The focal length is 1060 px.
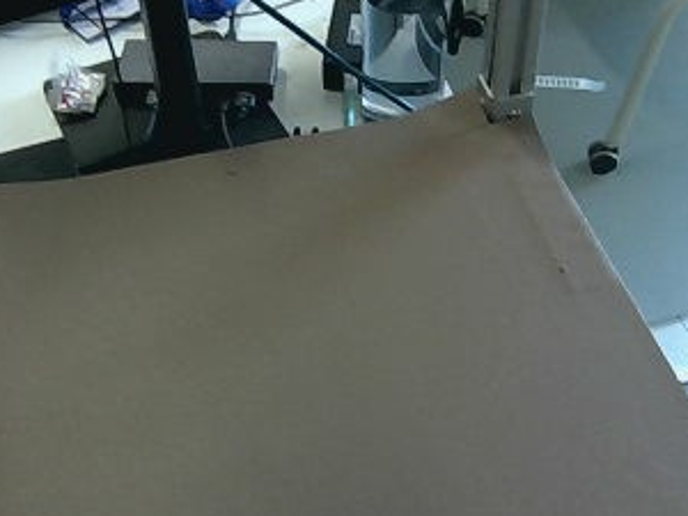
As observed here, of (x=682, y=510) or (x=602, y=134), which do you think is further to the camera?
(x=602, y=134)

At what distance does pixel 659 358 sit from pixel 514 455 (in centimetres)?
10.9

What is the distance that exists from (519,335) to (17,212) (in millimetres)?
341

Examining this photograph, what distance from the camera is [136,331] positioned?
0.647m

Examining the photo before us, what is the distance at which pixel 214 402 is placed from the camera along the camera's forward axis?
614mm

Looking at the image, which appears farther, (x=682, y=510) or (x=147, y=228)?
(x=147, y=228)

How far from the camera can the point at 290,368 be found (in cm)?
62.8

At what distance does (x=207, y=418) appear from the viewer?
60.7cm

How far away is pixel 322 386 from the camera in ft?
2.033

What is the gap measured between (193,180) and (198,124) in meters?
0.129

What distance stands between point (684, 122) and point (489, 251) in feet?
4.546

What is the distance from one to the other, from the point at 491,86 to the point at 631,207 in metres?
1.131

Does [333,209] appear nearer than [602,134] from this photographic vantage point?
Yes

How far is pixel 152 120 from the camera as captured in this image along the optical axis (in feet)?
2.926

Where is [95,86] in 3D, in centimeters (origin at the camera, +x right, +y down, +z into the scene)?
(-22.0, -15.2, 92.4)

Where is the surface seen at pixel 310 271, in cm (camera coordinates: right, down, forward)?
(-2.1, 0.8, 67.6)

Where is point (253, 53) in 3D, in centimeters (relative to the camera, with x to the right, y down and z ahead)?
(-8.0, -18.0, 92.3)

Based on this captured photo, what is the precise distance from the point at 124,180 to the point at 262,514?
271 mm

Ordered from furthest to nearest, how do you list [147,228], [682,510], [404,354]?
[147,228], [404,354], [682,510]

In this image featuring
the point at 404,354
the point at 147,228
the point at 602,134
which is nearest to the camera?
the point at 404,354

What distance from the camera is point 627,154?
1891 mm

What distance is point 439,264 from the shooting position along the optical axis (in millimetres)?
676

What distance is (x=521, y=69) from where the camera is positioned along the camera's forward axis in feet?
2.404
